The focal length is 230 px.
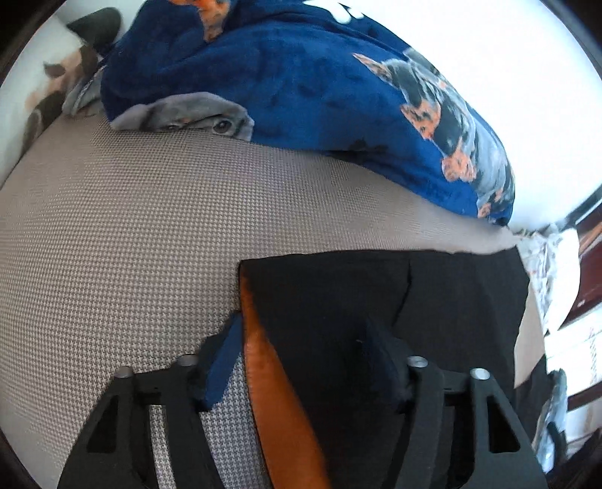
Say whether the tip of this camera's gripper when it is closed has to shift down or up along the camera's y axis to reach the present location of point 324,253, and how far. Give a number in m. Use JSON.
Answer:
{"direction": "up", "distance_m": 0.036}

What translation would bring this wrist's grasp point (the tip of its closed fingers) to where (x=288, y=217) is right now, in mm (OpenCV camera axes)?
(-9, -62, 35)

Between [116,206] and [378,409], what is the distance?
0.200 meters

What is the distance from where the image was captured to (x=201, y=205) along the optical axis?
0.459ft

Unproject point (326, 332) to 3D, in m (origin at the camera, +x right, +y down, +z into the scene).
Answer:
(0.013, 0.041, 0.117)

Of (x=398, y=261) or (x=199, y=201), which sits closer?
(x=199, y=201)

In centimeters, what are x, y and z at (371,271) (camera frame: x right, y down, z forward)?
(5.0, 1.2, 15.8)

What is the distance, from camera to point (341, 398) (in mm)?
100

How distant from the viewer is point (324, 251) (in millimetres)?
160

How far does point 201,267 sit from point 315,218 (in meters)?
0.094

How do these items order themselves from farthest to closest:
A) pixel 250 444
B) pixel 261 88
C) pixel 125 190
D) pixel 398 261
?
1. pixel 398 261
2. pixel 261 88
3. pixel 125 190
4. pixel 250 444

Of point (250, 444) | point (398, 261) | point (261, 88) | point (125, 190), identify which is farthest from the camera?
point (398, 261)

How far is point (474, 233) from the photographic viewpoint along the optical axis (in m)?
0.333

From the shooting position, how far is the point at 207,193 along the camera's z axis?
0.146 metres

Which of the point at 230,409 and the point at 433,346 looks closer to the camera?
the point at 230,409

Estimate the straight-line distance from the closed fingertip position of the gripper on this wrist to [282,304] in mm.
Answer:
19

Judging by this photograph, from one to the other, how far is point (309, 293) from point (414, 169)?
21.3 centimetres

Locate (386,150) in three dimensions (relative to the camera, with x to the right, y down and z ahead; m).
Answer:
(0.088, -0.109, 0.211)

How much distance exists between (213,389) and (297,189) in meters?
0.157

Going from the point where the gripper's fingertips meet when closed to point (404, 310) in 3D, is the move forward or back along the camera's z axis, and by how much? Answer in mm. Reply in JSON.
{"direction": "forward", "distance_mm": 23}

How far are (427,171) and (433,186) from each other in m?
0.034

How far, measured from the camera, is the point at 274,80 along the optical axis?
13.8 cm

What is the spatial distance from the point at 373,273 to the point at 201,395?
13.2cm

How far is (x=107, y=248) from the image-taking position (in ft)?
0.326

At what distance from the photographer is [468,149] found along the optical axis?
22.9 cm

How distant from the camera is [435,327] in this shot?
16.2cm

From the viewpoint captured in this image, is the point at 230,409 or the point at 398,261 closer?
the point at 230,409
